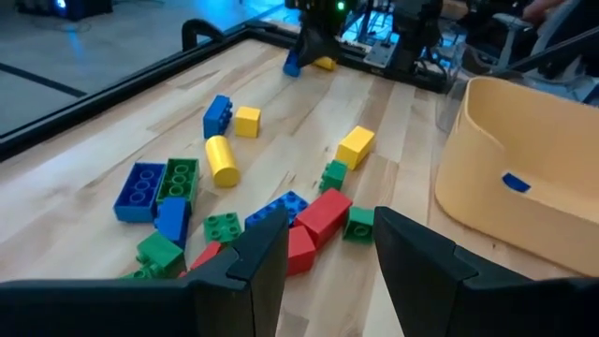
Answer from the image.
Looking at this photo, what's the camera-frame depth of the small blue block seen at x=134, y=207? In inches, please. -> 10.8 inches
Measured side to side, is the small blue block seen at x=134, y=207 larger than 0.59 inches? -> yes
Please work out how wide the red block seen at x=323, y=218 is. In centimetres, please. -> 3.7 centimetres
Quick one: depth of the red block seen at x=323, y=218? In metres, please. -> 0.293 metres
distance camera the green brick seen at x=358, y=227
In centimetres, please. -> 30.4 centimetres
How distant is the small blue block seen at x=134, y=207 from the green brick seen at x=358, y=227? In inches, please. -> 8.4 inches
